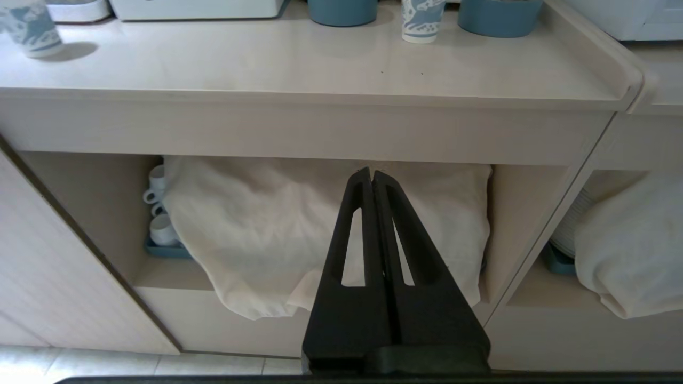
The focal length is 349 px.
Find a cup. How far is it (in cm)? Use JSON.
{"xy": [421, 20], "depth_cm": 48.8}
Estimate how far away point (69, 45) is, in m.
0.52
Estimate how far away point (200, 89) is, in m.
0.42
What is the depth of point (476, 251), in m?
0.73
